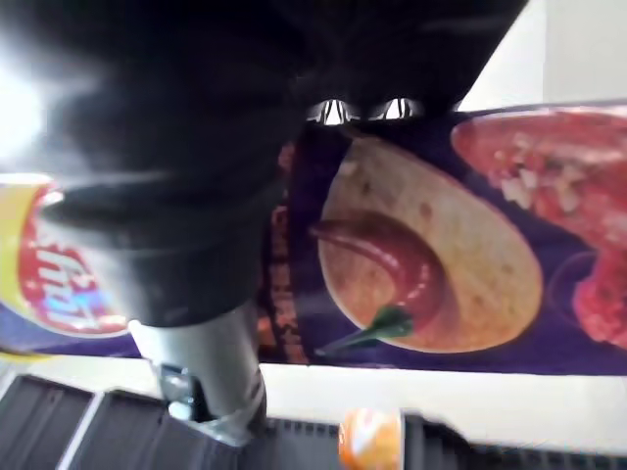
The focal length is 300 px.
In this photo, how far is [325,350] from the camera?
85 mm

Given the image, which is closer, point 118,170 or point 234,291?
point 118,170

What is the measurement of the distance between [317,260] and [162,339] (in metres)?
0.042

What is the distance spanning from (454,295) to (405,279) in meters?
0.013

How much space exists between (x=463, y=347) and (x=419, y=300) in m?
0.018

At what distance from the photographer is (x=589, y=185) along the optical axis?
2.67 inches

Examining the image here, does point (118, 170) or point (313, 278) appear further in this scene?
point (313, 278)

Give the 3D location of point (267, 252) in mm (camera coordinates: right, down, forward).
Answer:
(-10, 2, 80)

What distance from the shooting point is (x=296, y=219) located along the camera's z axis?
0.260 feet

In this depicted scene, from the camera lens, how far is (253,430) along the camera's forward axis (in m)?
0.083

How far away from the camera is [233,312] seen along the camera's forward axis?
0.067 m

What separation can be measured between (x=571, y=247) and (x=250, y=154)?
7.7cm

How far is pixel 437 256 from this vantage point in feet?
0.249

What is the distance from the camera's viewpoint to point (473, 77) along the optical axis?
7.5cm

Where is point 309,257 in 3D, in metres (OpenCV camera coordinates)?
(0.001, 0.003, 0.080)

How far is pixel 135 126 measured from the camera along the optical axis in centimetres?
4.3

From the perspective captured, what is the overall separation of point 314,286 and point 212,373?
3.3cm

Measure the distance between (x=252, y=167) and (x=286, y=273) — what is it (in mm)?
34

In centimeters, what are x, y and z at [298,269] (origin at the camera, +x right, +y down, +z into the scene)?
(-0.2, 0.6, 8.0)

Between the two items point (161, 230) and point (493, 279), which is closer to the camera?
point (161, 230)

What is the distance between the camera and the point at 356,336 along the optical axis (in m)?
0.082
